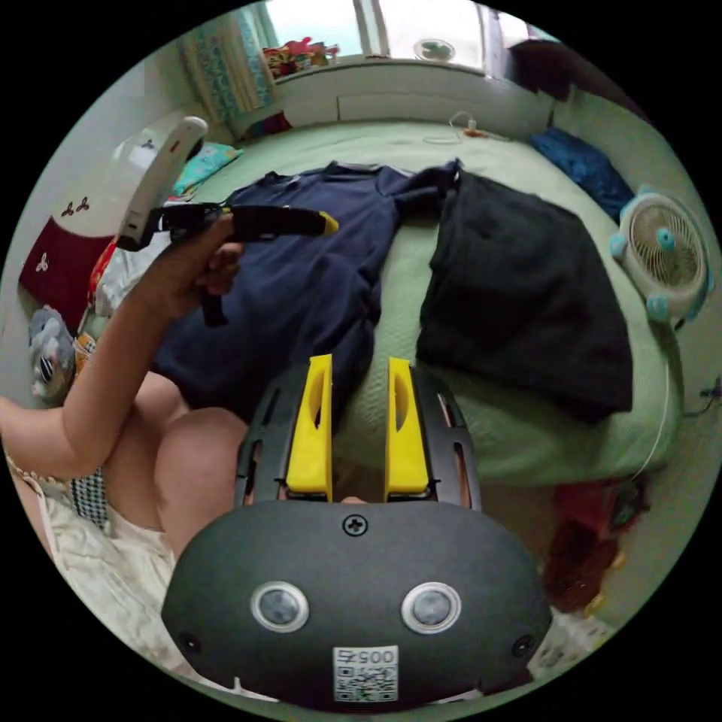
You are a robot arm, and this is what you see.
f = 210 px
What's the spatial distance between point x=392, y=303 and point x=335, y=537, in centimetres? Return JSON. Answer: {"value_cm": 20.0}
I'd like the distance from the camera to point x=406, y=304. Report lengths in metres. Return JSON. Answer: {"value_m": 0.204}
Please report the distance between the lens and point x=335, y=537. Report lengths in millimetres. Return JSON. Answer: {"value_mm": 42}
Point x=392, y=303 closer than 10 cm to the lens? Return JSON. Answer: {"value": false}
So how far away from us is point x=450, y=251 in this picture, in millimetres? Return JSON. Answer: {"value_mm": 165}
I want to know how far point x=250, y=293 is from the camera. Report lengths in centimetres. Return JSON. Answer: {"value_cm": 23.1}
